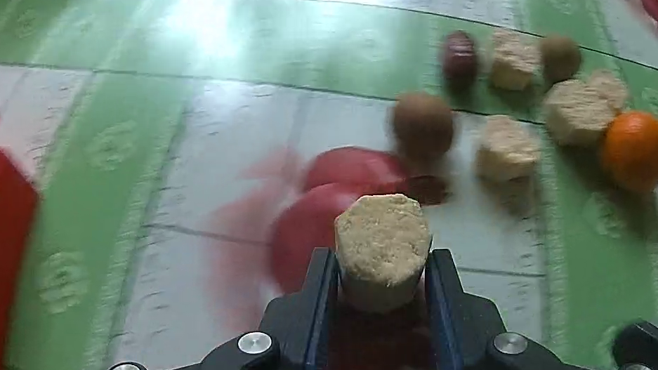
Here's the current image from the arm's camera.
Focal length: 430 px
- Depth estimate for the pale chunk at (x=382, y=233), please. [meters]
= 0.113
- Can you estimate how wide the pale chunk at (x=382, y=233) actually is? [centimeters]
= 2.4
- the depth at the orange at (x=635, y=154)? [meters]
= 0.149
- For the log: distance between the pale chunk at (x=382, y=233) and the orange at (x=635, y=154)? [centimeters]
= 10.9
